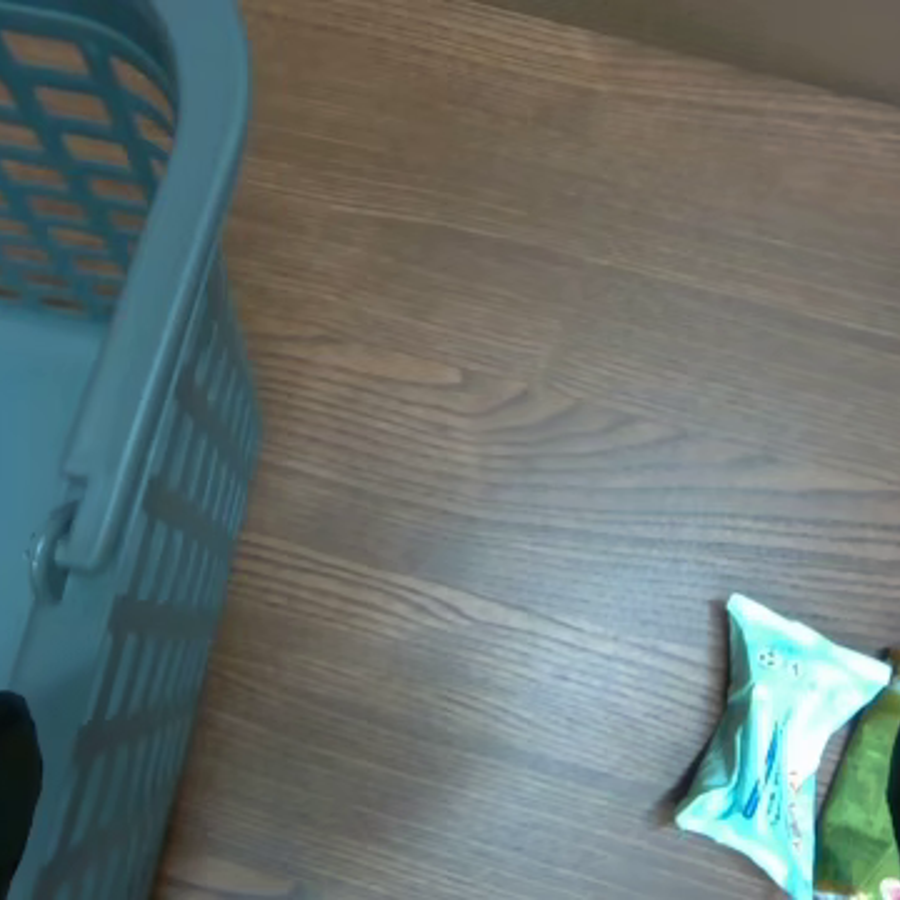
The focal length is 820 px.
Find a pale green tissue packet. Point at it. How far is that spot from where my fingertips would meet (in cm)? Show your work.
Where the fingertips would meet: pixel (443, 741), depth: about 9.5 cm
Pale green tissue packet: pixel (806, 683), depth: about 40.5 cm
Ahead = object depth - fingertip depth = 40.5 - 9.5 = 31.0 cm
Right of the fingertips: about 17.9 cm
Down from the fingertips: about 8.1 cm
Straight-line distance = sqrt(ahead^2 + right^2 + down^2) = sqrt(31.0^2 + 17.9^2 + 8.1^2) = 36.7 cm
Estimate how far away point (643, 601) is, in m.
0.444
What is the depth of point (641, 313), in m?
0.486
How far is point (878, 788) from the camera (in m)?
0.088
